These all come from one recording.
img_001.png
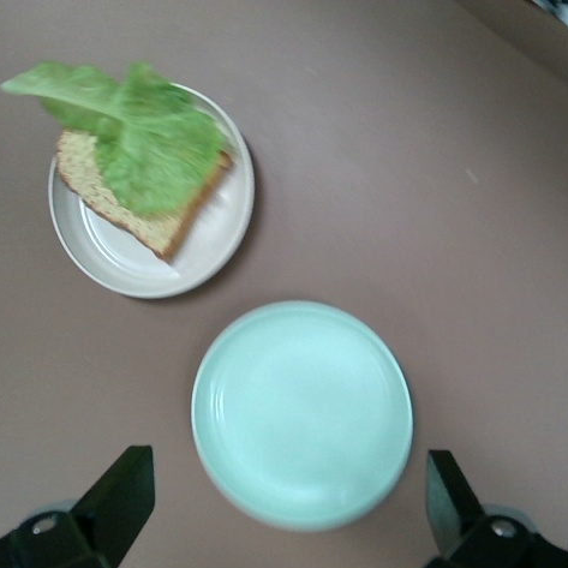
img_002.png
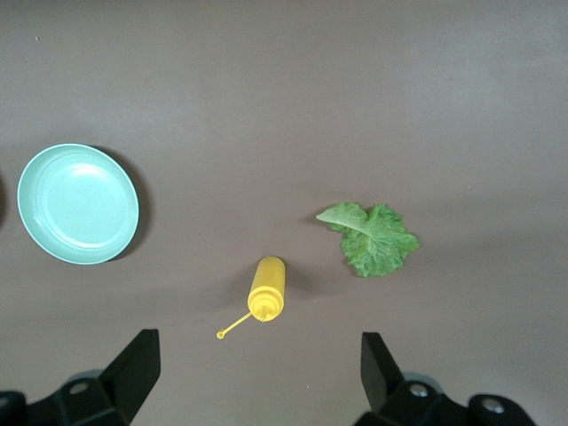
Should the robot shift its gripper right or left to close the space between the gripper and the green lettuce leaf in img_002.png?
Right
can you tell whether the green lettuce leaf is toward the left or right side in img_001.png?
Left
